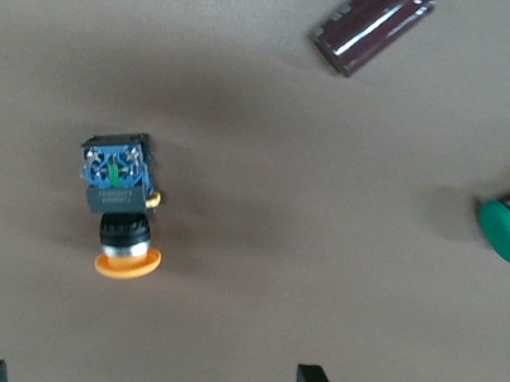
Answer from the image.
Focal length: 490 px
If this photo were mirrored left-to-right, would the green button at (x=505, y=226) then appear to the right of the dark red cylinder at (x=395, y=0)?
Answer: no
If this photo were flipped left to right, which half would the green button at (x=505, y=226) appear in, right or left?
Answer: left
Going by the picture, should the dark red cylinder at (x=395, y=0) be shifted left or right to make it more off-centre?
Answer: right
